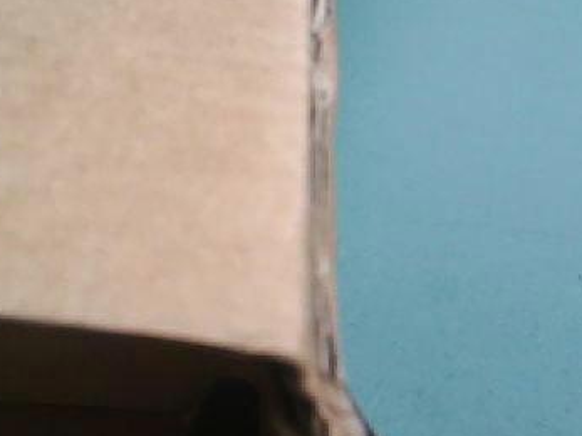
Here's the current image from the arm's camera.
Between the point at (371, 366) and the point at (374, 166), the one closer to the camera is the point at (371, 366).
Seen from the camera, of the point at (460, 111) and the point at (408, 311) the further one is the point at (460, 111).
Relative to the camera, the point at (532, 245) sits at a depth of 30.8 cm.
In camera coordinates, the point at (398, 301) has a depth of 28.5 cm.
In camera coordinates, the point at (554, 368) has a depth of 27.8 cm.
